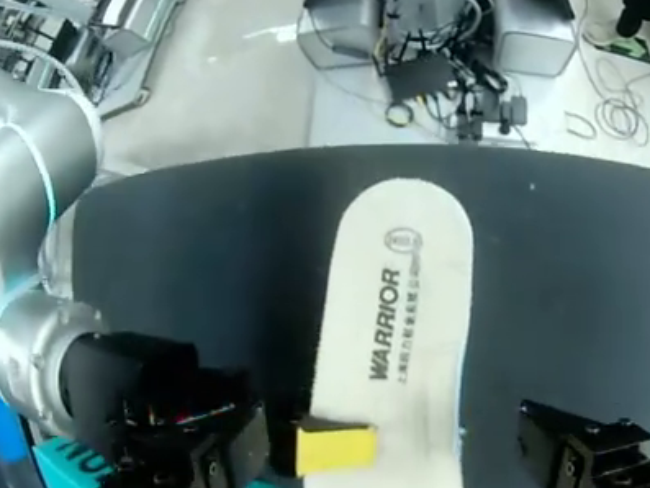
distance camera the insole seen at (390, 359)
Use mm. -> 149 mm.
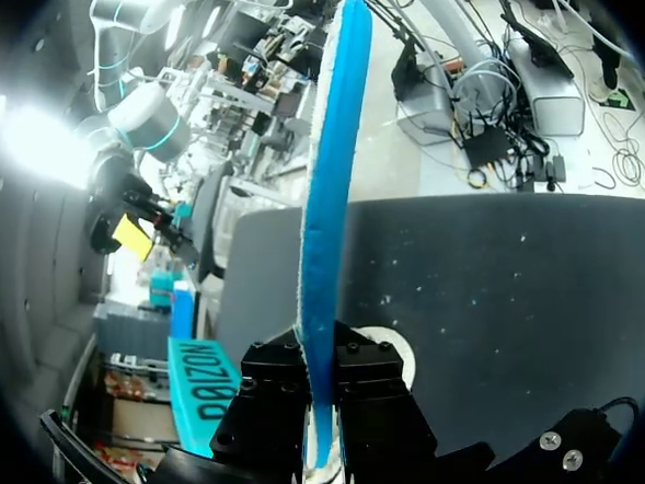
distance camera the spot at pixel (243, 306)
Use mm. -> 494 mm.
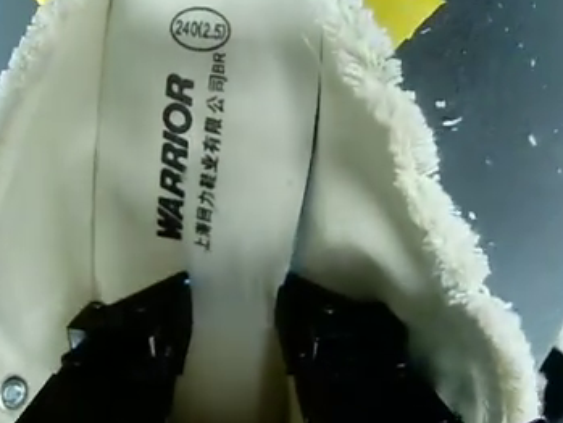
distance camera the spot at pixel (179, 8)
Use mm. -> 80 mm.
